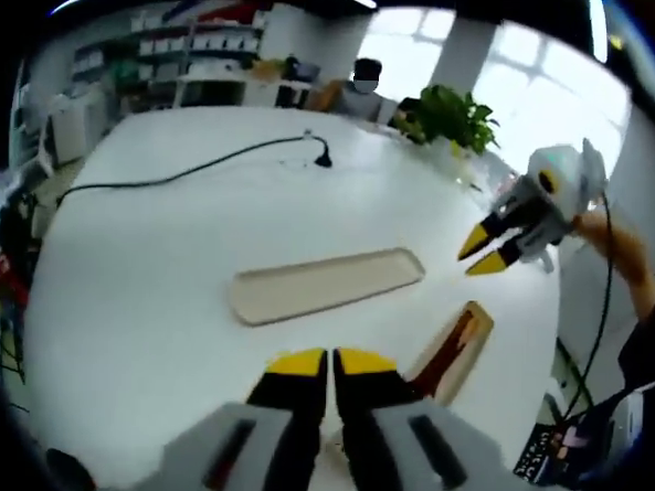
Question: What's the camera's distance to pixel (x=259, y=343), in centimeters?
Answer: about 13.7 cm

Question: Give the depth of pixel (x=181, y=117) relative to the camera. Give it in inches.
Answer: about 17.8 in

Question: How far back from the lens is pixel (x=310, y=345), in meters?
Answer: about 0.146 m

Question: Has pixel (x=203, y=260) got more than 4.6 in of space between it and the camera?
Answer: yes

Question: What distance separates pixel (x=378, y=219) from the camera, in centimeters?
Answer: about 30.0 cm

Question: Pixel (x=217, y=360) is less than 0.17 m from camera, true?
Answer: yes

